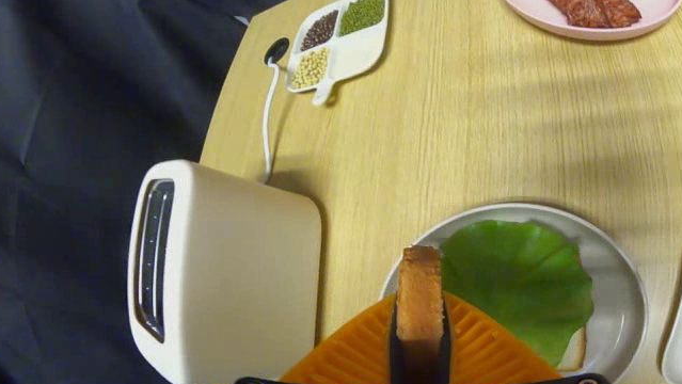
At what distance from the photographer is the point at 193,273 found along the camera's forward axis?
237 mm

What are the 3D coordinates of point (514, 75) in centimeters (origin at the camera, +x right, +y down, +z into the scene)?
(15.7, -12.3, 27.6)

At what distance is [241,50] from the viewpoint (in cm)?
63.3

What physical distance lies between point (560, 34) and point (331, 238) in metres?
0.33

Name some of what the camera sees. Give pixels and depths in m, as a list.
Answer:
- leafy greens (524, 277): 0.210 m
- grey plate (620, 292): 0.172 m
- bread slice (419, 304): 0.119 m

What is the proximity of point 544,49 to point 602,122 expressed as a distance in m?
0.10

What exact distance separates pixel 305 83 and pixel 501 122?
0.26 metres

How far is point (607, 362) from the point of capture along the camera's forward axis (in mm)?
164

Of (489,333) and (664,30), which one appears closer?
(489,333)

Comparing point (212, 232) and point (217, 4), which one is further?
point (217, 4)

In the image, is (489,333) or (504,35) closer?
(489,333)

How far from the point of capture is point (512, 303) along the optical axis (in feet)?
0.69

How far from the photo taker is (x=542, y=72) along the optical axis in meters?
0.26

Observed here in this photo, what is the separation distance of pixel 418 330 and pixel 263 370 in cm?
23.6

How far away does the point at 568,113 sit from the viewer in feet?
0.78

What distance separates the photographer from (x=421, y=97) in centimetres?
33.5

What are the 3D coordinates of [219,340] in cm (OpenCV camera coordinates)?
(-10.4, 13.6, 24.7)

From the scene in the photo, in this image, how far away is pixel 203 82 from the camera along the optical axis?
2.935 ft
